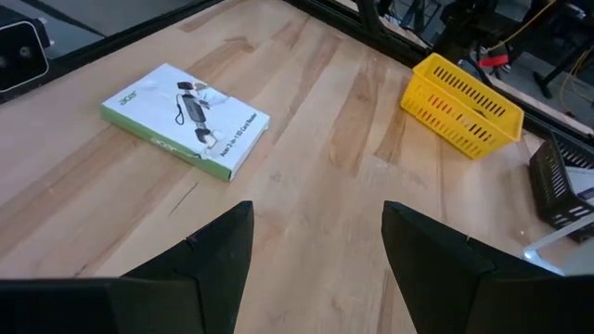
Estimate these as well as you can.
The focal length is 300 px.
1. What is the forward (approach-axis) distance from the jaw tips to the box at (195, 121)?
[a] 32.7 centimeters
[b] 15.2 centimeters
b
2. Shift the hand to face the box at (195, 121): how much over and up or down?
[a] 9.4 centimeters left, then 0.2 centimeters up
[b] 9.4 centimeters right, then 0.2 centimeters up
a
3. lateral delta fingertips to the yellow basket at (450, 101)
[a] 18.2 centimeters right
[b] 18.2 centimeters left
a
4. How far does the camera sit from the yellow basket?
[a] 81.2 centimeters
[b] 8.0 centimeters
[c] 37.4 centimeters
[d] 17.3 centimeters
c
